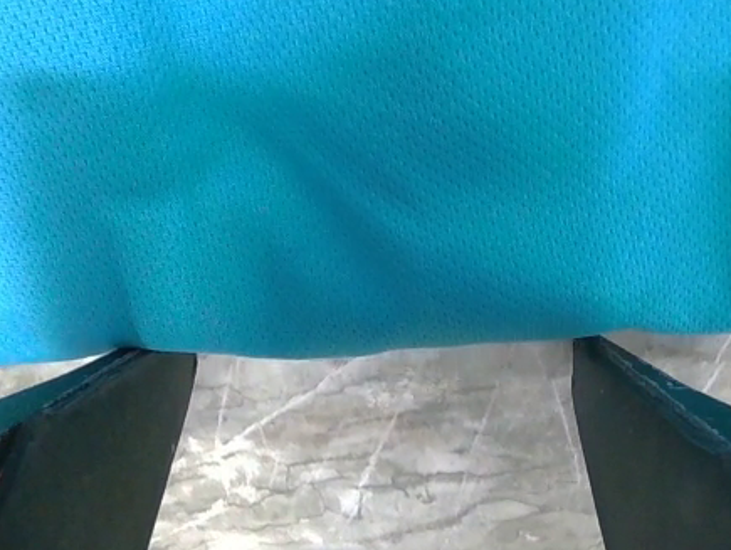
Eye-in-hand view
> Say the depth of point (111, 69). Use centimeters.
Approximately 12 cm
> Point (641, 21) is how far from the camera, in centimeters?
Approximately 11 cm
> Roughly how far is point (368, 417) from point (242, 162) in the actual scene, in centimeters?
Approximately 7 cm
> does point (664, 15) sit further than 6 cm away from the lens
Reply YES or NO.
YES
